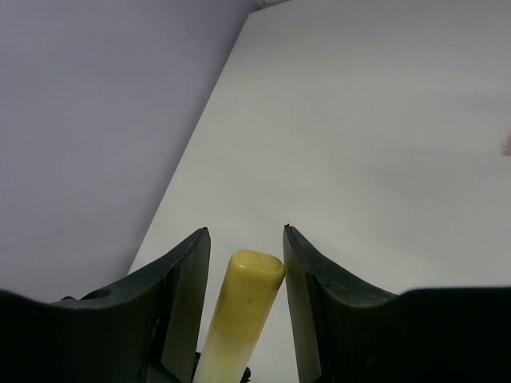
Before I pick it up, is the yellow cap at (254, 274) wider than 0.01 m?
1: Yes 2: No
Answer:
1
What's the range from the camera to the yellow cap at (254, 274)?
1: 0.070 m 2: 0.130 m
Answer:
2
